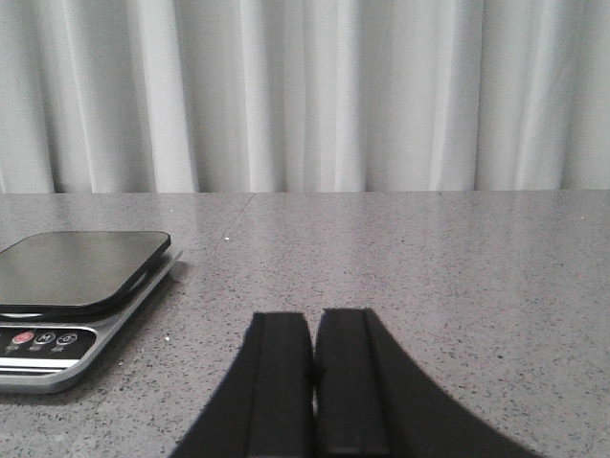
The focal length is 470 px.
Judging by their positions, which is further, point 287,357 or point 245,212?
point 245,212

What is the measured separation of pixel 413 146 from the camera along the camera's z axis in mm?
705

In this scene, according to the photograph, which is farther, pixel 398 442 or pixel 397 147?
pixel 397 147

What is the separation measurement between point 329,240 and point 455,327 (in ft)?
0.65

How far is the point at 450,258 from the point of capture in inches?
18.39

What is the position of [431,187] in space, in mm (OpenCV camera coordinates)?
(191, -63, 713)

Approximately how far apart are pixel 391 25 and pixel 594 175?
36.9 centimetres

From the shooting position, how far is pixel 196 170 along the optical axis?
73.4 centimetres

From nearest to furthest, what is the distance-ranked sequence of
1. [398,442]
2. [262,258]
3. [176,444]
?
[398,442]
[176,444]
[262,258]

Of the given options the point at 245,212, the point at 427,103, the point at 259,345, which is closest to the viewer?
the point at 259,345

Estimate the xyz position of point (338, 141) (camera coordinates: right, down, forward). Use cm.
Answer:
(5.0, -13.0, 69.7)

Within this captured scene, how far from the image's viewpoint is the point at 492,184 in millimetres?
712

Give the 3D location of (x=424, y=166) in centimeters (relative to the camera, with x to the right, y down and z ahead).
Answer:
(18.1, -9.5, 71.2)

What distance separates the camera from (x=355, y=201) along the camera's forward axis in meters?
0.67

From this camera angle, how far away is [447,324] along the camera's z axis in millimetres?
351

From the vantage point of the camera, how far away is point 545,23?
62.1cm

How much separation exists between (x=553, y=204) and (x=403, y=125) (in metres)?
0.23

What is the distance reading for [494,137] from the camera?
69.3 cm

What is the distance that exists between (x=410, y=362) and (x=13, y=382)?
0.27 metres

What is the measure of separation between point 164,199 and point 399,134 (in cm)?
36.4

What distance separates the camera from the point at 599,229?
1.754 feet

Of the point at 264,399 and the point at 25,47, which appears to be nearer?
the point at 264,399

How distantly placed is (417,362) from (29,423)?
0.746 feet
